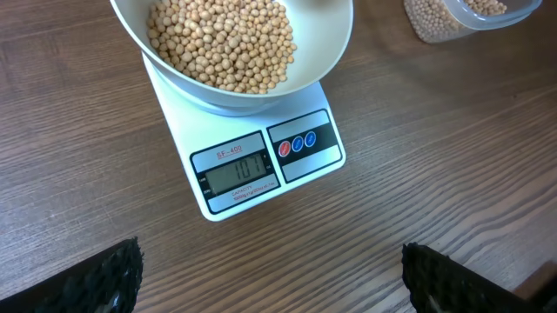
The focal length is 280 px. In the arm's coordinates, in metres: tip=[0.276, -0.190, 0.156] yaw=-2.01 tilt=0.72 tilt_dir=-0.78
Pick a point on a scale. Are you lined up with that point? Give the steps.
Scale: pixel (256, 151)
Spot straight below the gripper: (225, 233)
Error right in the picture ≈ 0.022 m
Error up in the picture ≈ 0.072 m
Picture right, in the arm's axes = (cos(yaw), sin(yaw)) = (cos(-2.01), sin(-2.01)) = (-0.425, -0.905)
Picture up, in the arm's axes = (-sin(yaw), cos(yaw)) = (0.905, -0.425)
Move = error right × picture right + error up × picture up = 0.022 × (-0.425, -0.905) + 0.072 × (0.905, -0.425) = (0.056, -0.051) m
Goal = tip + move = (0.276, -0.190) + (0.056, -0.051) = (0.332, -0.241) m
Length of the move = √(0.056² + (-0.051)²) = 0.076 m
Lined up (within 0.02 m)? 0.076 ≥ 0.02, so no
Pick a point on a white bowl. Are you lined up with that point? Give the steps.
White bowl: pixel (322, 17)
Spot straight below the gripper: (225, 233)
Error right in the picture ≈ 0.064 m
Error up in the picture ≈ 0.180 m
Picture right, in the arm's axes = (cos(yaw), sin(yaw)) = (cos(-2.01), sin(-2.01)) = (-0.425, -0.905)
Picture up, in the arm's axes = (-sin(yaw), cos(yaw)) = (0.905, -0.425)
Move = error right × picture right + error up × picture up = 0.064 × (-0.425, -0.905) + 0.180 × (0.905, -0.425) = (0.136, -0.134) m
Goal = tip + move = (0.276, -0.190) + (0.136, -0.134) = (0.412, -0.324) m
Length of the move = √(0.136² + (-0.134)²) = 0.191 m
Lined up (within 0.02 m)? 0.191 ≥ 0.02, so no
